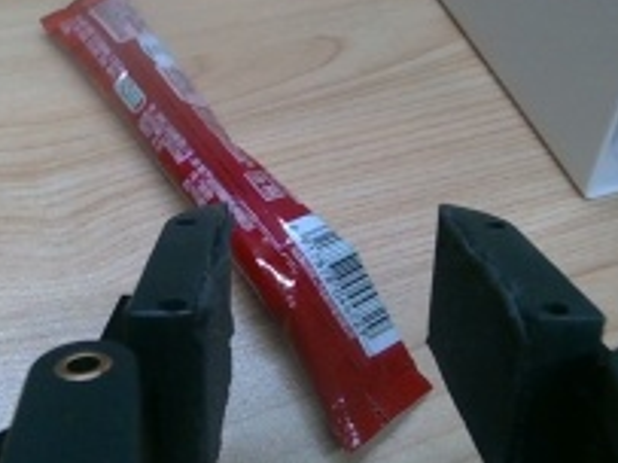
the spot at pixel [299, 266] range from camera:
14.0 cm
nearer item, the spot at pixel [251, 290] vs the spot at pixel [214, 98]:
the spot at pixel [251, 290]
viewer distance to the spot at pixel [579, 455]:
7.7 cm
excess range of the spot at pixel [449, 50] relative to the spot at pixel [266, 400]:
7.1 cm
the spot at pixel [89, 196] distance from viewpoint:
16.1 cm
